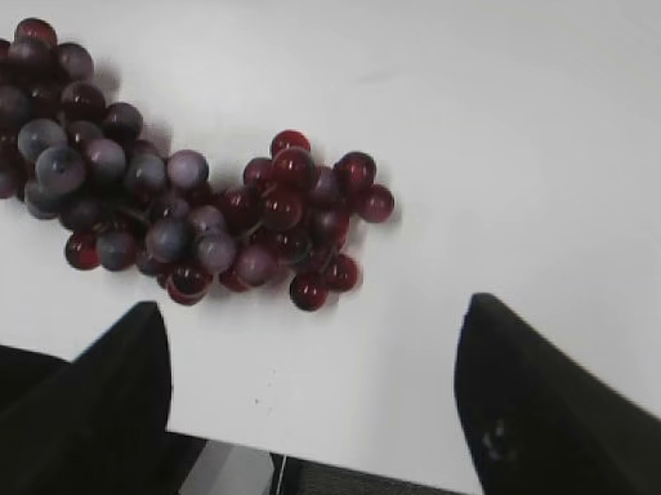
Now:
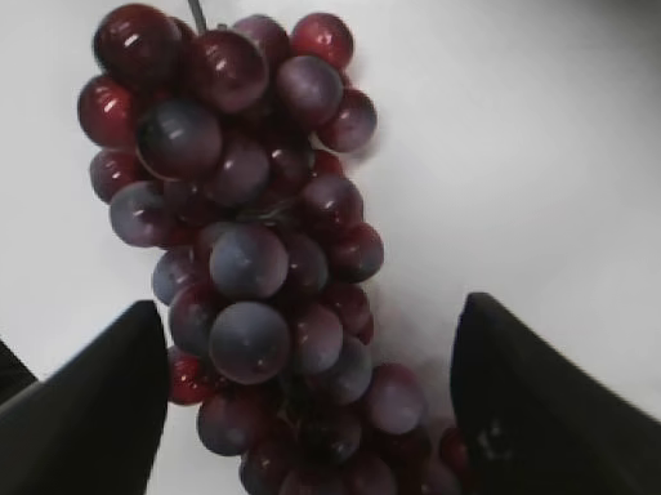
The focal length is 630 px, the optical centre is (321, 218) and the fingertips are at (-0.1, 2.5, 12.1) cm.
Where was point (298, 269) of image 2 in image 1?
[80, 137]
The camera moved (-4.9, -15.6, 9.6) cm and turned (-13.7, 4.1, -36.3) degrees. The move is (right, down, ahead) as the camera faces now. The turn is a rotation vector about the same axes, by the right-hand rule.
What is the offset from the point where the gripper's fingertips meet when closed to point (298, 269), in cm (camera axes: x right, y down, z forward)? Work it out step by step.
Same point in image 1: (80, 137)
Lens distortion: small
With the camera's turn undone = (80, 137) rotated by (13.7, -4.1, 36.3) degrees = (162, -181)
Disparity in y = -181 - 269 = -450 px
Pixels from centre = -181 - 218 = -399 px
Depth = (focal length * move down - pixels from centre * move ahead) / disparity = (630 * (-15.6) - (-399) * 9.6) / (-450) = (-9828 - (-3830.4)) / (-450) = -5997.6 / (-450) = 13.3 cm
Right of the camera = (x - centre x) * depth / focal length = (298 - 321) * 13.3 / 630 = -0.5 cm
Down from the camera = (y - centre y) * depth / focal length = (269 - 218) * 13.3 / 630 = 1.1 cm
From the fingertips = (right, down, depth) - fingertips = (-0.5, 1.1, 13.3) - (-0.1, 2.5, 12.1) = (-0.4, -1.4, 1.2) cm
If I closed now, would that point be between the fingertips? no
